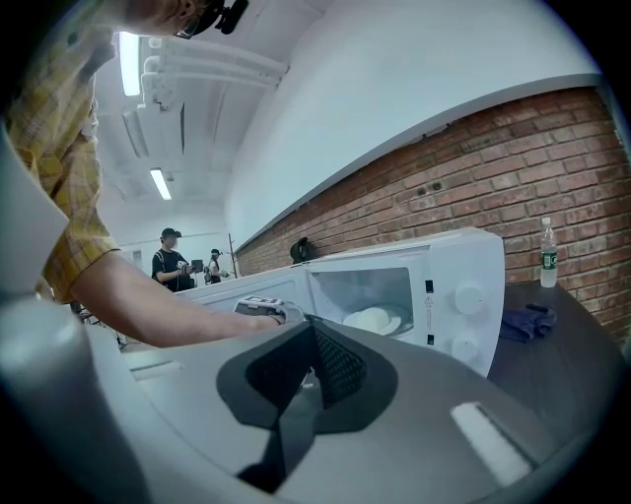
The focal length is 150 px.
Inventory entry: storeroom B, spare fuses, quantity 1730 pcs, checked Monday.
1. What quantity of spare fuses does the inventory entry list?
1730 pcs
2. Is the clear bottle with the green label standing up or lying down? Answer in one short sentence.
The bottle is standing upright.
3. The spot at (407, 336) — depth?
~11.0 inches
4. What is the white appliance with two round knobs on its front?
A microwave oven
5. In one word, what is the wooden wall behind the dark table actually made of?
Brick
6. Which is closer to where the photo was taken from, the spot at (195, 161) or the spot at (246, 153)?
the spot at (246, 153)
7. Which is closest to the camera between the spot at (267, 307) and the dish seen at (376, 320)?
the spot at (267, 307)
